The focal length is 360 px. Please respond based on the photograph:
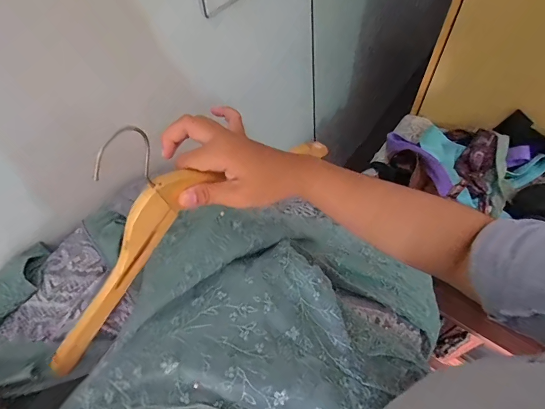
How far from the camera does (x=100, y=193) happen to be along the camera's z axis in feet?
1.73

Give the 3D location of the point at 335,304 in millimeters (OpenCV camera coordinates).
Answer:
(82, 129, 462)

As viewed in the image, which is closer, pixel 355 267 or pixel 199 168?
pixel 199 168

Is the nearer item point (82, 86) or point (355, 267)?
point (82, 86)

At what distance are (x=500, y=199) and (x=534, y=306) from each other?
25.39 inches

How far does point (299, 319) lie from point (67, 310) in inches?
10.70

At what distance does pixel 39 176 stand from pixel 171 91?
216mm

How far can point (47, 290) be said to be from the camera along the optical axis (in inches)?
16.48

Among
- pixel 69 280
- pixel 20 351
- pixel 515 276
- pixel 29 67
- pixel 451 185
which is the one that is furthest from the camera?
pixel 451 185

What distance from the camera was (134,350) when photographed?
396mm

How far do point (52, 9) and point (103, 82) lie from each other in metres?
0.10

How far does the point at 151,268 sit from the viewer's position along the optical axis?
1.444 ft

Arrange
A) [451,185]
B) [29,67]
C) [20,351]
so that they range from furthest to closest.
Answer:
[451,185] → [29,67] → [20,351]

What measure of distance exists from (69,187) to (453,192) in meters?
0.70

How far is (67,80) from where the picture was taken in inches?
19.45

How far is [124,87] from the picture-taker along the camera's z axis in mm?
508

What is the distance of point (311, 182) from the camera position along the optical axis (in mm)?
327

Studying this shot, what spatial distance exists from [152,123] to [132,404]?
363 millimetres

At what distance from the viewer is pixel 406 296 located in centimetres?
57.0

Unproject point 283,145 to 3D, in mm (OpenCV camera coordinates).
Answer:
(30, -166, 1003)

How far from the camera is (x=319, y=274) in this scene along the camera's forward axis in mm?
473

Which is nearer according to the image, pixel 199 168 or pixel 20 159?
pixel 199 168

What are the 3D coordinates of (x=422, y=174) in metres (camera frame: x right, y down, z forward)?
(0.335, -0.067, 0.799)
